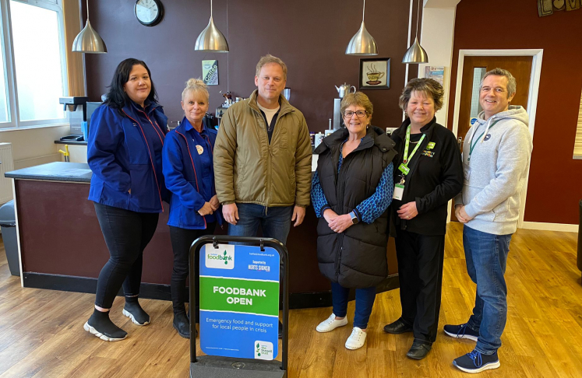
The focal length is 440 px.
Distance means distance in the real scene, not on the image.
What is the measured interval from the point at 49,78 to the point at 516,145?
5.68m

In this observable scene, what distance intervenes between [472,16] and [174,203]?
4248 mm

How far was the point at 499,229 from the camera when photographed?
7.45 ft

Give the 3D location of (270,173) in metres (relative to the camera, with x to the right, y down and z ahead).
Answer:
(-0.11, -0.08, 2.39)

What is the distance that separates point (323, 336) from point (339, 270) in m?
0.58

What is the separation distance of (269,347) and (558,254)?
11.7ft

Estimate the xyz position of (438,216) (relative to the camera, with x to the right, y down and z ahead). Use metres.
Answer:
(0.80, 0.15, 2.43)

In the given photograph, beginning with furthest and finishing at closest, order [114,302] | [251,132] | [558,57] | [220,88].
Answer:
1. [220,88]
2. [558,57]
3. [114,302]
4. [251,132]

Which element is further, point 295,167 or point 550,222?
point 550,222

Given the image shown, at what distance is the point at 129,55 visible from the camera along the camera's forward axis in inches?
242

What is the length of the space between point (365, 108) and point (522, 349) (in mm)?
1747

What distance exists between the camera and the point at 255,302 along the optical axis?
215 centimetres

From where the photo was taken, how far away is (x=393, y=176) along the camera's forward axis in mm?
2422

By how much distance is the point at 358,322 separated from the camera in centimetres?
266

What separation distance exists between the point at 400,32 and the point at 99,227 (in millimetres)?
4169

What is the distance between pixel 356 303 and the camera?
2.63m

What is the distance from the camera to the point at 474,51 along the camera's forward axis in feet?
16.9

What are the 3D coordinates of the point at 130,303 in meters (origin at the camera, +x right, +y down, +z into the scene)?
(-1.06, 0.76, 2.90)

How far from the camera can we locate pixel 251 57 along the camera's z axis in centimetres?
583

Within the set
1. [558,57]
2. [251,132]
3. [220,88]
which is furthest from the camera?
[220,88]

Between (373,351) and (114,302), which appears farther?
(114,302)

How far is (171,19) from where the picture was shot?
5.92 metres

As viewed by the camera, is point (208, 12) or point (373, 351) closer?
point (373, 351)
